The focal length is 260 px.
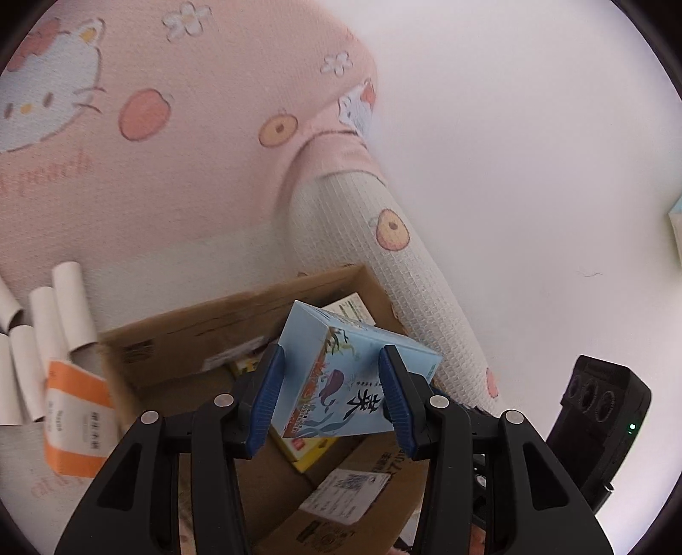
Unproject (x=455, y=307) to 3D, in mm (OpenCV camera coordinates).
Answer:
(164, 31, 334)

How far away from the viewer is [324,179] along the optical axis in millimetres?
344

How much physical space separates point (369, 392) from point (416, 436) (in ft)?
0.206

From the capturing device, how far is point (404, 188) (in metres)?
0.418

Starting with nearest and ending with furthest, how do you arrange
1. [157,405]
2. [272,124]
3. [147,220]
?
1. [157,405]
2. [147,220]
3. [272,124]

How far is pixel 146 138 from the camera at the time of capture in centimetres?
21.6

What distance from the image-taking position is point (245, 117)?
0.989 feet

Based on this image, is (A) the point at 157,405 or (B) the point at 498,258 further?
(B) the point at 498,258

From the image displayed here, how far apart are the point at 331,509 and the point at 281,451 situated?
0.117 meters

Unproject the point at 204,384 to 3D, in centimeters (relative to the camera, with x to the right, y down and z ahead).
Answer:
(-16.4, 12.4, 28.2)

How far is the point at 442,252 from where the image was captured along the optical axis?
1.329 ft

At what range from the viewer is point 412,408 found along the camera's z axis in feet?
0.237

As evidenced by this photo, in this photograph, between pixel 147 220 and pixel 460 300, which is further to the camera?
pixel 460 300

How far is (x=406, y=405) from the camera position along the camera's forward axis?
7.4 cm

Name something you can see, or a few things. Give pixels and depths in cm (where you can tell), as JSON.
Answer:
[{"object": "yellow box", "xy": [307, 448], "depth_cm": 31.3}, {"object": "pink Hello Kitty blanket", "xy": [149, 150], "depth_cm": 22.8}, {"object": "rolled white mat", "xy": [405, 278], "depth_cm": 32.1}, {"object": "light blue box", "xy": [341, 363], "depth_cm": 11.0}, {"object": "orange-and-white packet", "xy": [77, 423]}, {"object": "open cardboard box", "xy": [179, 333], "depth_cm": 15.2}]

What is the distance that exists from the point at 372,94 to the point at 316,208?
26.2cm

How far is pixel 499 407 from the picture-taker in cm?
30.4

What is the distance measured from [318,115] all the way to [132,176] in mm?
275
